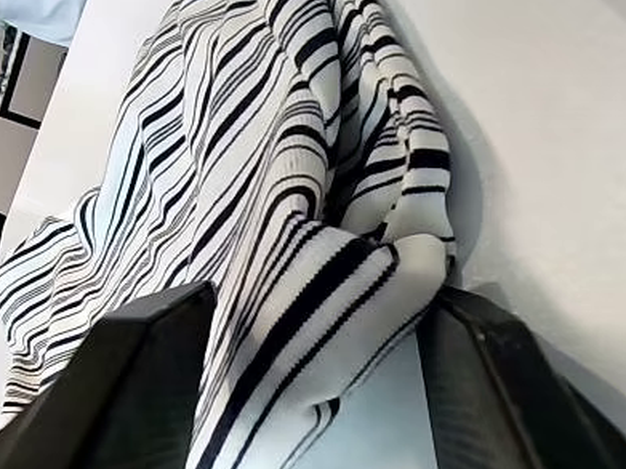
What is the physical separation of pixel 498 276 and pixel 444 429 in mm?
28

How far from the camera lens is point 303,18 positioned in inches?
5.62

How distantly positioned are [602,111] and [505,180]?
19 millimetres

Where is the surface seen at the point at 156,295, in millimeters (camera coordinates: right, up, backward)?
(-28, -11, -86)

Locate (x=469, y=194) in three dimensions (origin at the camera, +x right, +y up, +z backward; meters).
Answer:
(0.030, 0.008, -0.094)

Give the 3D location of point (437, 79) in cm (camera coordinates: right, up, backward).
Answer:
(2.8, 3.4, -11.0)

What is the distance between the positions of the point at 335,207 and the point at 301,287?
0.032m

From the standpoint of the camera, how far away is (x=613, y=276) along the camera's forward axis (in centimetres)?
7.3

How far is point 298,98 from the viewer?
0.410ft

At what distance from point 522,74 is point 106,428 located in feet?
0.306

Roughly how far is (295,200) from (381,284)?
30 mm

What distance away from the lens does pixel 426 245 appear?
0.274 ft

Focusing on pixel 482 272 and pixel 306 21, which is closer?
pixel 482 272

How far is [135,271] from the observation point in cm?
20.3

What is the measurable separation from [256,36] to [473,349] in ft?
0.429

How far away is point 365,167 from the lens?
109mm

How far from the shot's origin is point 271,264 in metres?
0.091

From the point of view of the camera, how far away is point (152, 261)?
0.190 meters

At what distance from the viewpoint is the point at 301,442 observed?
0.093 m

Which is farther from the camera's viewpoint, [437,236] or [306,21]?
[306,21]

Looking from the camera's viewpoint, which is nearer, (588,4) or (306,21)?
(588,4)
